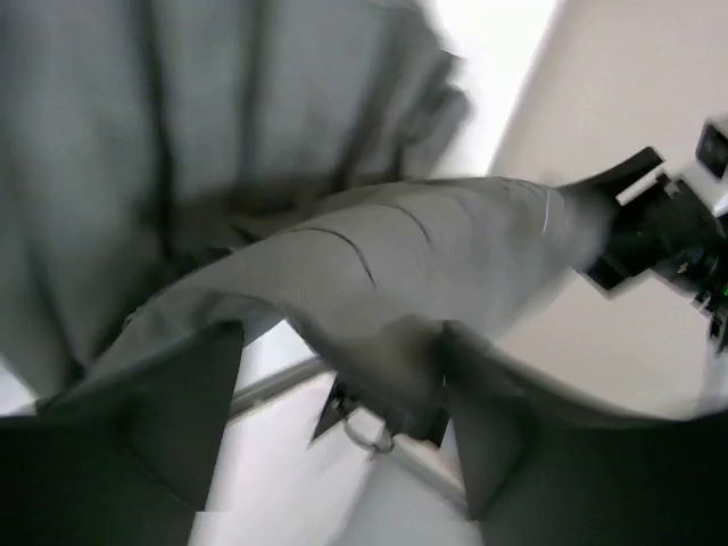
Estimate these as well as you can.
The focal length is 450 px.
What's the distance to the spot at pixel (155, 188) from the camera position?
217 mm
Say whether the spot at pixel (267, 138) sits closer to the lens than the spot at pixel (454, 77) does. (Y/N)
Y
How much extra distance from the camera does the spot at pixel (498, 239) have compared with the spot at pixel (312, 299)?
106 mm
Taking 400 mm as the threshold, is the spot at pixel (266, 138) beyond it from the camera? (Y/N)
N
